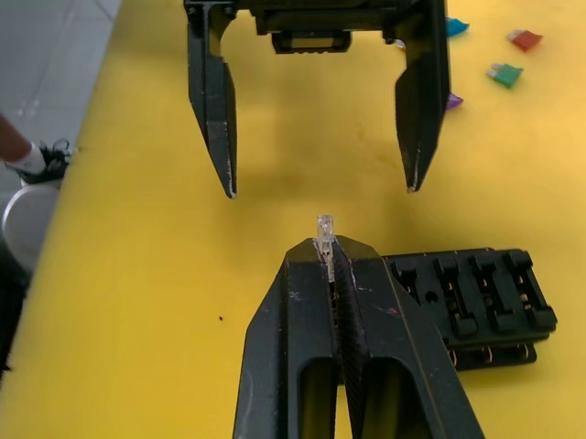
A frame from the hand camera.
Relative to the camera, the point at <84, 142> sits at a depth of 19.7 cm.
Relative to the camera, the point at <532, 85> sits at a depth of 23.8 cm.
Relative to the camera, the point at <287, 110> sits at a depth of 21.1 cm.
